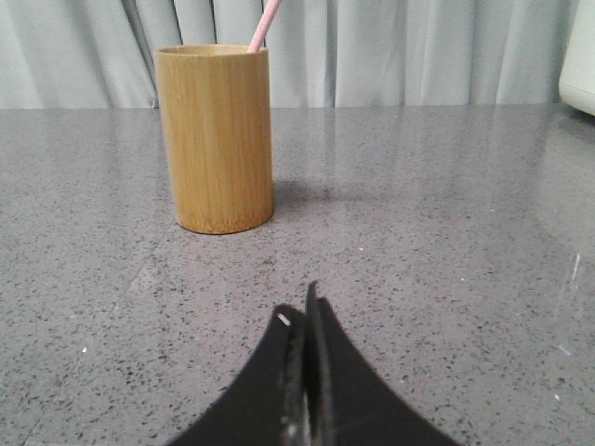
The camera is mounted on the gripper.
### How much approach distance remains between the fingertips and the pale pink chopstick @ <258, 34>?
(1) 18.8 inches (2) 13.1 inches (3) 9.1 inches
(3) 9.1 inches

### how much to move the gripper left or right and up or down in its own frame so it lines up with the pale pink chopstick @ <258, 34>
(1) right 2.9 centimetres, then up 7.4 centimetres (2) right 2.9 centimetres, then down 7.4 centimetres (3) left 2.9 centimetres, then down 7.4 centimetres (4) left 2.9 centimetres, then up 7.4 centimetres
(4) left 2.9 centimetres, then up 7.4 centimetres

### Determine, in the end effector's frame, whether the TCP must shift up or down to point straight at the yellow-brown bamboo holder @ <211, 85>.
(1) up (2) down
(1) up

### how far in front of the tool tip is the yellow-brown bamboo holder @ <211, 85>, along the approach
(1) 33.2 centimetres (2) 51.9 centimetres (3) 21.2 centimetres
(3) 21.2 centimetres

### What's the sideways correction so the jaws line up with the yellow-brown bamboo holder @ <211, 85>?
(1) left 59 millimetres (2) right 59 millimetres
(1) left 59 millimetres

